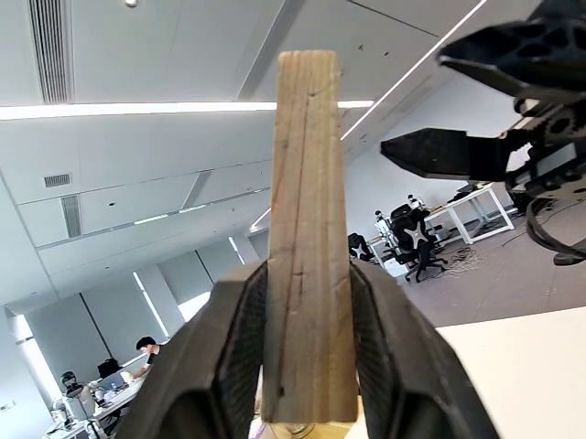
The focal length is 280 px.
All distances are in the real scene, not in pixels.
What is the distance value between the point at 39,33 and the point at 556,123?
6.862 ft

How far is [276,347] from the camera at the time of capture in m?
0.085

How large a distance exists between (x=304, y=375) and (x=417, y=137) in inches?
6.60

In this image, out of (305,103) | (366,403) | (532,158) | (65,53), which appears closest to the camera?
(366,403)

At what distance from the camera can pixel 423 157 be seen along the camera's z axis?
183 millimetres

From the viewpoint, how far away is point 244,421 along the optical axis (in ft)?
0.226

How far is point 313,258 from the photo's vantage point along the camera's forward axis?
3.63 inches

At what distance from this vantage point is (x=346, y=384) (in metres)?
0.081

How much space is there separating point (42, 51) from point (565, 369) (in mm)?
2329

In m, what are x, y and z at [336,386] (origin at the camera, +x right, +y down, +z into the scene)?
(0.010, 0.042, 0.081)

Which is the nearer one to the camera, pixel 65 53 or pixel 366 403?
pixel 366 403

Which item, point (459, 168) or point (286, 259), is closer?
point (286, 259)

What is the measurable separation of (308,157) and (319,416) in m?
0.087

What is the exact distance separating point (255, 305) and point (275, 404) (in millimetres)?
30

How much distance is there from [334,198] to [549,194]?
0.519ft

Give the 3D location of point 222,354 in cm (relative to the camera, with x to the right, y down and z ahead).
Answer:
(-1.6, 2.3, 5.7)

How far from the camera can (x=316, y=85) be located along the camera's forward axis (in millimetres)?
118

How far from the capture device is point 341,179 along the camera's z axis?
10.3cm

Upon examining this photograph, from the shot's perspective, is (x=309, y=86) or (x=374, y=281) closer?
(x=374, y=281)

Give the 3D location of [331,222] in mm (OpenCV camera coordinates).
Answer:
(10, -7, 97)

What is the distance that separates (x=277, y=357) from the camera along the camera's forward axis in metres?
0.084

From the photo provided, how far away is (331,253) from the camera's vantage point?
0.304 feet

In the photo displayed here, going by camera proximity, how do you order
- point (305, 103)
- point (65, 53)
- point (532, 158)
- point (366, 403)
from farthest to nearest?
1. point (65, 53)
2. point (532, 158)
3. point (305, 103)
4. point (366, 403)
